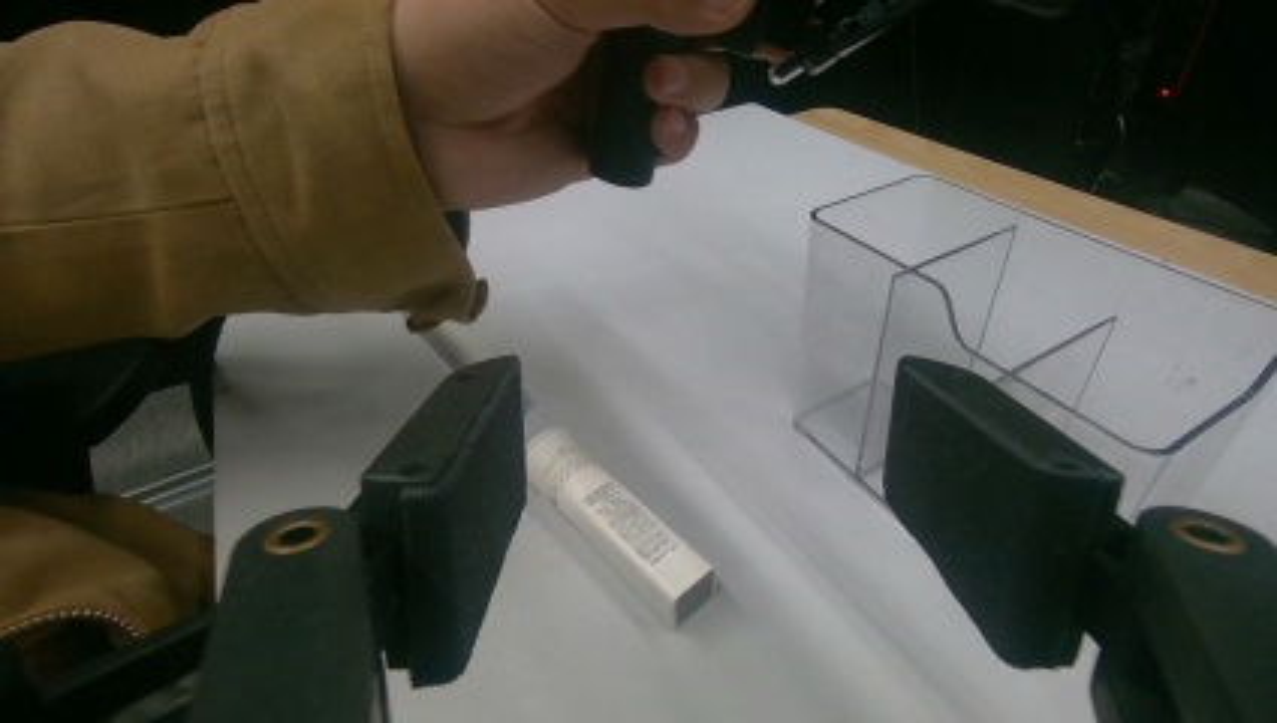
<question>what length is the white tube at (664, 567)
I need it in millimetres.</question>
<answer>about 90 mm</answer>
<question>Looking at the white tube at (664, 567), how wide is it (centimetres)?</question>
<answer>about 2.1 cm</answer>
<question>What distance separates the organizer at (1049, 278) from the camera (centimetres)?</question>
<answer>about 22.5 cm</answer>
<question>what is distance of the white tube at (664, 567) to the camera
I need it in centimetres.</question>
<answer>about 21.5 cm</answer>
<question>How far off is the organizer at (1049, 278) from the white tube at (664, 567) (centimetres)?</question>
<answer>about 16.5 cm</answer>
